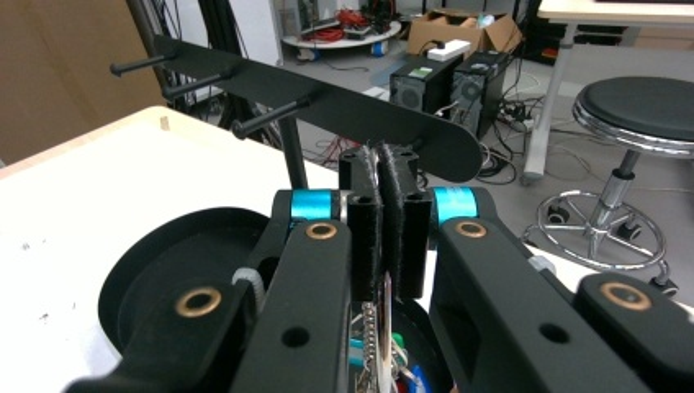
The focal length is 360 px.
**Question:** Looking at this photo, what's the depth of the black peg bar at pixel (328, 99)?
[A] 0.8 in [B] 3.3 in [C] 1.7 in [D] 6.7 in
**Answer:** D

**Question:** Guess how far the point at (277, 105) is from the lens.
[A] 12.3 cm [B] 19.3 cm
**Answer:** B

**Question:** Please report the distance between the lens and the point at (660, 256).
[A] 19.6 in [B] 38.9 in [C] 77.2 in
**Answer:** B

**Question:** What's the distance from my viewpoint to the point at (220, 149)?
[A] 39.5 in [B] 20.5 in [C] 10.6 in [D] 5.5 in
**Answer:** B

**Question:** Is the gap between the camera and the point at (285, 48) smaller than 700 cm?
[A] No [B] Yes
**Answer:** B

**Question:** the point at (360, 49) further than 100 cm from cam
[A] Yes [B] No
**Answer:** A

